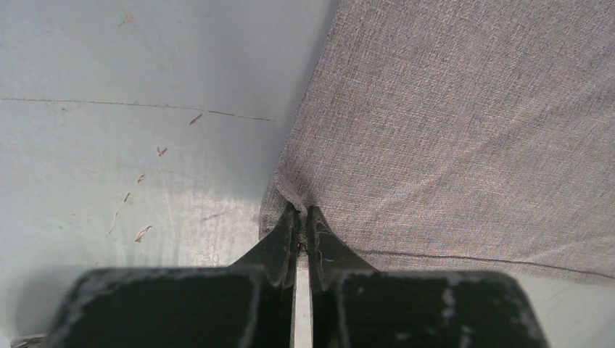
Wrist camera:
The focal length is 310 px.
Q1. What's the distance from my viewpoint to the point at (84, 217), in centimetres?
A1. Its depth is about 13.0 cm.

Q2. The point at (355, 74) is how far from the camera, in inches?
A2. About 4.9 in.

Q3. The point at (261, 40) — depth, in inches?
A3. The camera is 4.3 in from the point at (261, 40).

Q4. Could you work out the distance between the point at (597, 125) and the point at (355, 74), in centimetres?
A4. About 14.7 cm, straight-line.

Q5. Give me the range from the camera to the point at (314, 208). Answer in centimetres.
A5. 13.6 cm, roughly.

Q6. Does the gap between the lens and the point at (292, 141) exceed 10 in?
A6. No

